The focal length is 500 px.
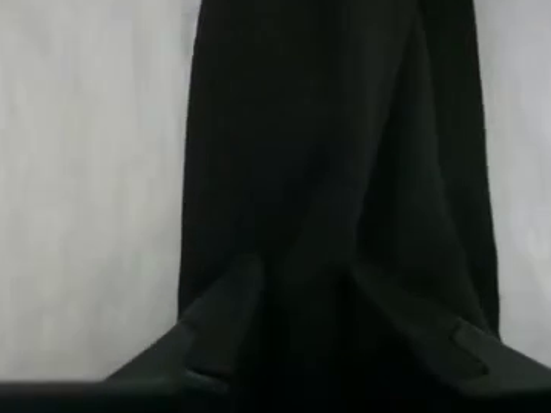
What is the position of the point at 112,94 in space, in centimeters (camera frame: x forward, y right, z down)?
(12.7, -4.2, -2.9)

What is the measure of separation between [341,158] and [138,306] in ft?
0.199

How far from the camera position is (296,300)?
114mm

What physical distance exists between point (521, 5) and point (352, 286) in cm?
10.7

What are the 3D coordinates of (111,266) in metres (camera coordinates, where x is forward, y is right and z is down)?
(0.119, -0.039, 0.014)

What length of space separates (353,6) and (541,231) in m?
0.076

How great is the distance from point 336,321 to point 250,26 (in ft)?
0.257

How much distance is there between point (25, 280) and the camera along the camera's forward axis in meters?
0.115

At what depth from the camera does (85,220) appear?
12.0 centimetres

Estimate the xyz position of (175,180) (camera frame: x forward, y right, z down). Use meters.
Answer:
(0.129, -0.026, -0.007)

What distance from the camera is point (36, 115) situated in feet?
0.408

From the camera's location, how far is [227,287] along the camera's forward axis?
0.282 ft

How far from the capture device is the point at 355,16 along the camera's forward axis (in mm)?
132

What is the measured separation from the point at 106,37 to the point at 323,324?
0.092 m

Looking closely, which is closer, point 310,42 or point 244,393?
point 244,393

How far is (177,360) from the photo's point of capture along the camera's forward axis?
0.062 meters

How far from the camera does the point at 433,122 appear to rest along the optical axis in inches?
5.35

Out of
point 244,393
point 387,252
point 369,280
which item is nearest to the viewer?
point 244,393

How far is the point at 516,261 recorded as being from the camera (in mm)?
130

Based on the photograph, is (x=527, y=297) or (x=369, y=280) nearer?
(x=369, y=280)

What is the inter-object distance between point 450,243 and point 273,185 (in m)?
0.046

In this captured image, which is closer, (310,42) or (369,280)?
(369,280)

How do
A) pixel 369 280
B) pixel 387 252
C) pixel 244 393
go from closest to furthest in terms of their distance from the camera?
pixel 244 393 → pixel 369 280 → pixel 387 252
